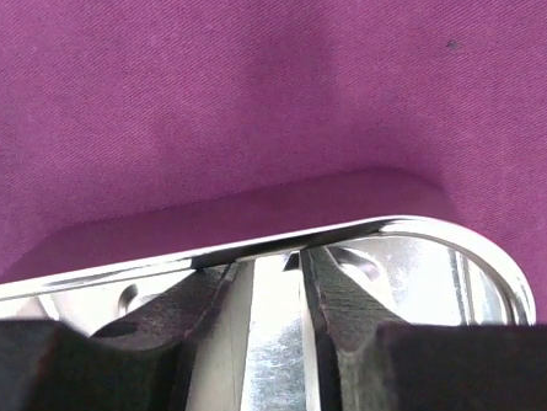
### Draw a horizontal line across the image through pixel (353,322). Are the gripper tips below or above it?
above

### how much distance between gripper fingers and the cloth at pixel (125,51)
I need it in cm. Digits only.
7.0

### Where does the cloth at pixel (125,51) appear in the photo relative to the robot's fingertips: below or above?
above

